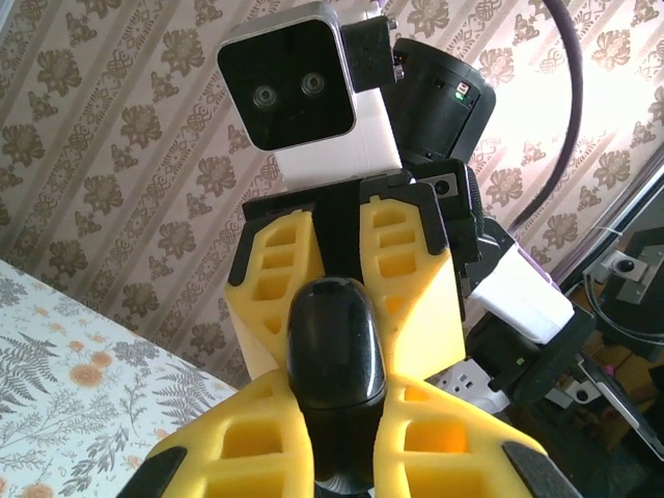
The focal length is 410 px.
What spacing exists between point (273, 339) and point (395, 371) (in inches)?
1.24

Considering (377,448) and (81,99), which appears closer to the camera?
(377,448)

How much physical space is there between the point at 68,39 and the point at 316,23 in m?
0.68

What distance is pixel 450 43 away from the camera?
0.64 m

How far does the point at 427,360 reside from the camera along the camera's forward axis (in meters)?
0.10

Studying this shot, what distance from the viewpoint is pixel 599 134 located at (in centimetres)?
69.2

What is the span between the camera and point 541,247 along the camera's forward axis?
744mm

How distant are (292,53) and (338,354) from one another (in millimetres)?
102

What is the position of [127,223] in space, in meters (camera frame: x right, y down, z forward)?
(-0.359, -0.045, 0.691)

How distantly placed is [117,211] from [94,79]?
0.21 metres

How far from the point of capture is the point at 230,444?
0.227ft

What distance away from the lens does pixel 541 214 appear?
2.382ft

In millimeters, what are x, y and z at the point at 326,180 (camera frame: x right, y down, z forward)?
(-4, -29, 170)

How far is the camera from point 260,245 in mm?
136

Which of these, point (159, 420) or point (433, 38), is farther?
point (433, 38)

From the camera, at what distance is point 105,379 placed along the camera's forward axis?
56.0cm

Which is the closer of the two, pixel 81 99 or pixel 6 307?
pixel 6 307

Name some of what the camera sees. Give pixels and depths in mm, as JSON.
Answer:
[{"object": "charging case", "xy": [334, 353], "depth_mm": 79}]
